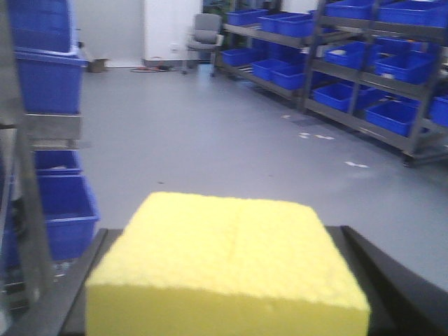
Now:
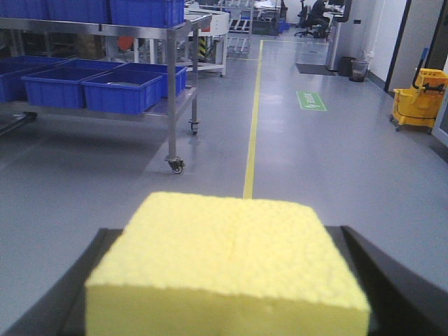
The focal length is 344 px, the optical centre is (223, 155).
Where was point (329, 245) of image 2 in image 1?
on the gripper
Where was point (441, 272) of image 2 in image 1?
[441, 271]
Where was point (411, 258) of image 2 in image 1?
[411, 257]
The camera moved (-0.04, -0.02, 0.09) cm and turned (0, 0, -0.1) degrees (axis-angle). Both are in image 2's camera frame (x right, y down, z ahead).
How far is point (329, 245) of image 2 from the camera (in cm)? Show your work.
Match in image 1: it moves with the camera, so can't triangulate
Depth by eye ~ 9.0 cm
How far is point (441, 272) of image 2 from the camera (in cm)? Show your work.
Match in image 1: (441, 271)
Lens distortion: small
With the camera's turn undone = (441, 271) rotated by (0, 0, 0.1) degrees = (441, 271)
Parallax in y = 271 - 272 = -1 px, too small to triangulate
Depth by eye ~ 150.3 cm
